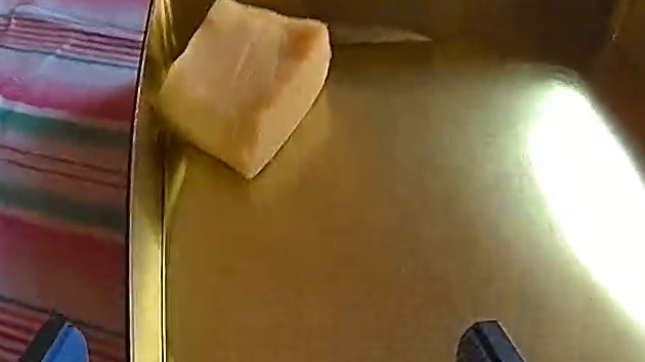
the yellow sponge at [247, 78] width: 60 millimeters.
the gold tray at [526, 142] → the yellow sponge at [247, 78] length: 138 millimeters.
